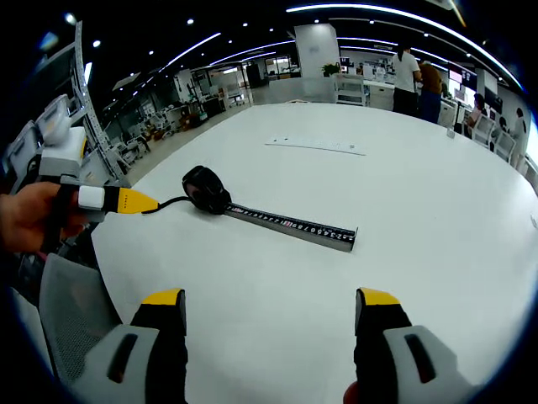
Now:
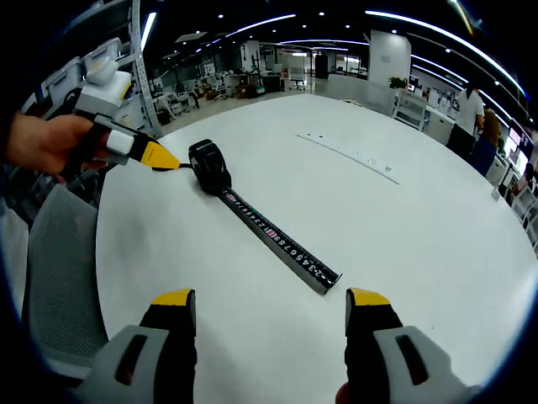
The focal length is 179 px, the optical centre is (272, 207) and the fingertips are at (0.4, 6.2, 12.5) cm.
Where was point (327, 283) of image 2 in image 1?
[349, 240]
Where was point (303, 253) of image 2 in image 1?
[320, 228]
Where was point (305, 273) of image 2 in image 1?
[328, 240]
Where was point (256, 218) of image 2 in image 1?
[269, 217]
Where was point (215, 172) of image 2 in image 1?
[217, 192]
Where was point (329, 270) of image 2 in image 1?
[347, 231]
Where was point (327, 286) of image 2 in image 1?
[351, 242]
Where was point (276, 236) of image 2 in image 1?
[293, 224]
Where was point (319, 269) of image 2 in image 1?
[338, 233]
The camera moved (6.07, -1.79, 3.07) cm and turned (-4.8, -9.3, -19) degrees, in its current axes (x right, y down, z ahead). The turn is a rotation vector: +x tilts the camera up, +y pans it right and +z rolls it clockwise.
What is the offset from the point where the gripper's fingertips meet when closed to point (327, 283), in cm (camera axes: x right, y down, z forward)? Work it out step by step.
Same point in image 1: (349, 240)
Lens distortion: small
Corrected for the turn = (349, 240) rotated by (4.8, 9.3, 19) degrees = (370, 257)
Shift in x = 370 - 327 = 43 px
Pixels from centre = 370 - 272 = 98 px
Depth = (focal length * move right - pixels from centre * move ahead) / shift = (179 * 6.07 - 98 * 3.07) / 43 = (1086.53 - 300.86) / 43 = 785.67 / 43 = 18.3 cm
Right of the camera ≈ 6.3 cm
Down from the camera ≈ 8.6 cm
Offset = (right, down, depth) - fingertips = (6.3, 8.6, 18.3) - (0.4, 6.2, 12.5) = (5.9, 2.4, 5.8) cm
Is that point where the fingertips would close? no
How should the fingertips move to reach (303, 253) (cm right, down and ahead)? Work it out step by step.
Same point in image 1: (320, 228)
Lens distortion: small
Corrected for the turn = (320, 228) rotated by (4.8, 9.3, 19) degrees = (344, 234)
Shift in x = 344 - 303 = 41 px
Pixels from centre = 344 - 272 = 72 px
Depth = (focal length * move right - pixels from centre * move ahead) / shift = (179 * 6.07 - 72 * 3.07) / 41 = (1086.53 - 221.04) / 41 = 865.49 / 41 = 21.1 cm
Right of the camera ≈ 3.8 cm
Down from the camera ≈ 5.7 cm
Offset = (right, down, depth) - fingertips = (3.8, 5.7, 21.1) - (0.4, 6.2, 12.5) = (3.4, -0.5, 8.6) cm
Is that point where the fingertips would close? no
